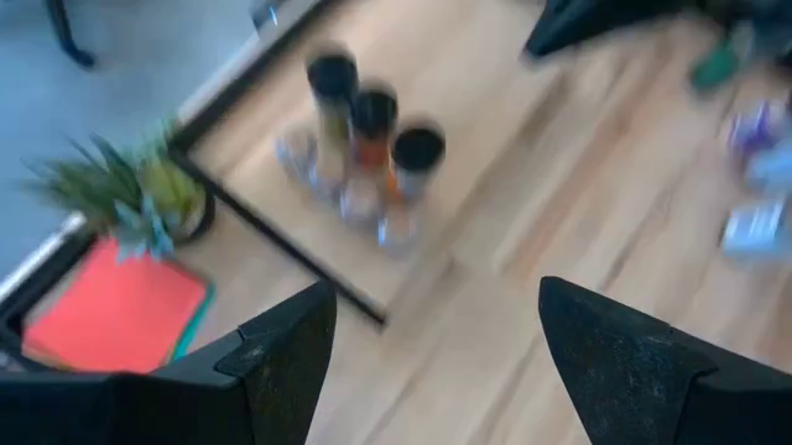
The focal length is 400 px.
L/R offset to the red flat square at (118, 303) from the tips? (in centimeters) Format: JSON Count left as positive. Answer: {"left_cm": 30.1}
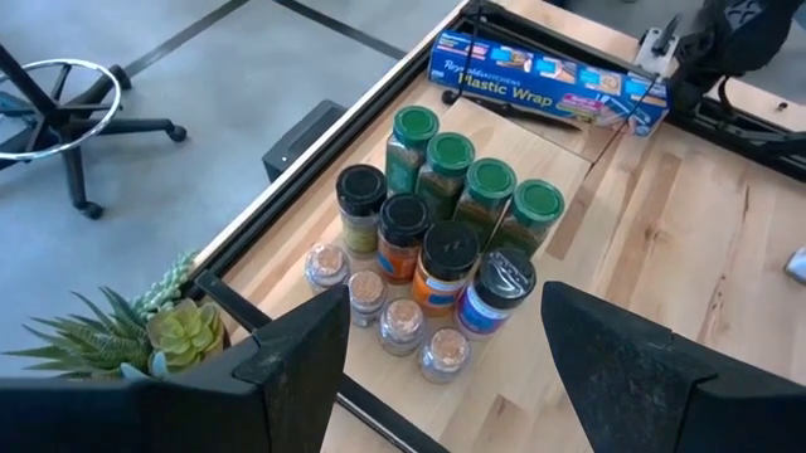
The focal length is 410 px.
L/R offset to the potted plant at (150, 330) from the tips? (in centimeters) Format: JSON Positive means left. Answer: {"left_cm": 22.8}
